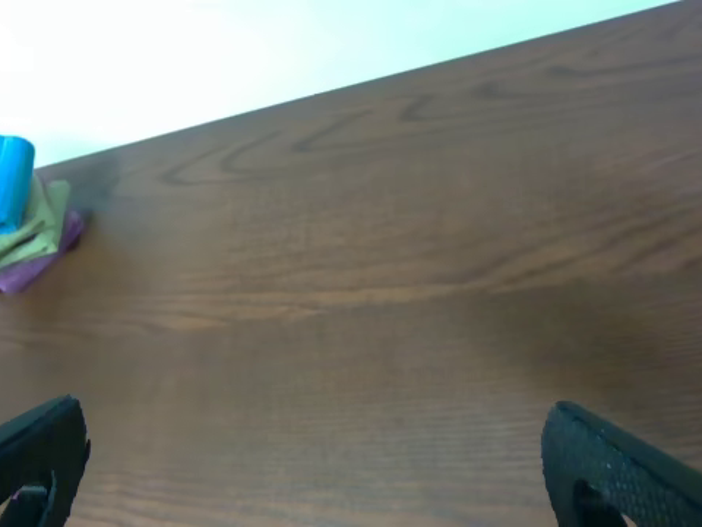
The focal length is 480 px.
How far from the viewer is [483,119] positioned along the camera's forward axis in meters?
0.53

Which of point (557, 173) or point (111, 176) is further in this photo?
point (111, 176)

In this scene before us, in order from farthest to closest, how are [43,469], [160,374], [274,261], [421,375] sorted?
1. [274,261]
2. [160,374]
3. [421,375]
4. [43,469]

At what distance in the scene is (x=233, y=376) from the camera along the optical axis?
42.7 cm

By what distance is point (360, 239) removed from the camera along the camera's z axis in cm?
48.1

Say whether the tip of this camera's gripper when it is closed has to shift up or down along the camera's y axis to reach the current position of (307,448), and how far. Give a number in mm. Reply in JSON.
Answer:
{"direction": "down", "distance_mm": 111}

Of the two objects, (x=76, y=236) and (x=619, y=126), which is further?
(x=76, y=236)

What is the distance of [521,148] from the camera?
493 millimetres

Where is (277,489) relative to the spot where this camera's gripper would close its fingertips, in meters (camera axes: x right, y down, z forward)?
(-0.049, 0.139, 0.265)

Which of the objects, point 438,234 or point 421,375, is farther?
point 438,234

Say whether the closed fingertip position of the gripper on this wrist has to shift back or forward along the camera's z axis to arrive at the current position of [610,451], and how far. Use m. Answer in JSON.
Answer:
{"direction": "back", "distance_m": 0.018}

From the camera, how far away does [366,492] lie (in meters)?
0.34

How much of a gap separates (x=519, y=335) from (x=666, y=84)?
314 mm

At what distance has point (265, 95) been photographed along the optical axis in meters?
0.67

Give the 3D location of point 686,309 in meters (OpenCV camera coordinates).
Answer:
(0.241, 0.033, 0.362)

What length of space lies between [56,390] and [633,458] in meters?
0.54

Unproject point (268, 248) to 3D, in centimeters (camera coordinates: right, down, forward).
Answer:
(-9.0, -1.7, 50.6)

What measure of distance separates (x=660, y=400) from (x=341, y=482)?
225 mm

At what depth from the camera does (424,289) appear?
0.43 m

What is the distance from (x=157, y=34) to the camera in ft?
2.01

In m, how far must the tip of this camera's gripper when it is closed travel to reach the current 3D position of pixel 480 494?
0.28

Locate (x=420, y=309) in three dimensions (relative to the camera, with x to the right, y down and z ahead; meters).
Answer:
(0.059, 0.040, 0.417)

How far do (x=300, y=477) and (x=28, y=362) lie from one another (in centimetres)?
36.0

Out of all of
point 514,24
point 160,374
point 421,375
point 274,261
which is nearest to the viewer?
point 421,375

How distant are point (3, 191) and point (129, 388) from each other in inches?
11.11

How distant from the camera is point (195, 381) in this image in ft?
1.42

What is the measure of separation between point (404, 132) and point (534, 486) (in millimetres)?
384
